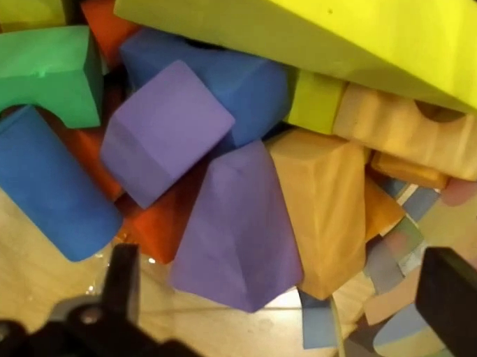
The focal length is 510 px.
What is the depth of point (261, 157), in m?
0.24
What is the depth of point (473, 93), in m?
0.19
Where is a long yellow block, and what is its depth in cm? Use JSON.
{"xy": [318, 161], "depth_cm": 23.3}
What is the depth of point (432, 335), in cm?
20.3
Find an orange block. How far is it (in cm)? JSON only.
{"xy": [113, 28], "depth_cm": 26.4}
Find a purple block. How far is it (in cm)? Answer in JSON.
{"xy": [237, 262], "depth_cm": 24.4}
